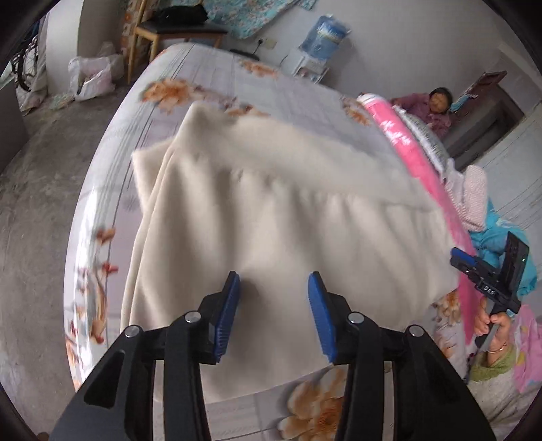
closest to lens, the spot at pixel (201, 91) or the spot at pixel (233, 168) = The spot at pixel (233, 168)
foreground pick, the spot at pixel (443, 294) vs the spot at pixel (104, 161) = The spot at pixel (104, 161)
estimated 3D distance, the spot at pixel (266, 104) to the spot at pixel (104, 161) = 24.7 cm
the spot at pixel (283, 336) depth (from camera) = 12.5 cm
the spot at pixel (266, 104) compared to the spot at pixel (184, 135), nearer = The spot at pixel (184, 135)
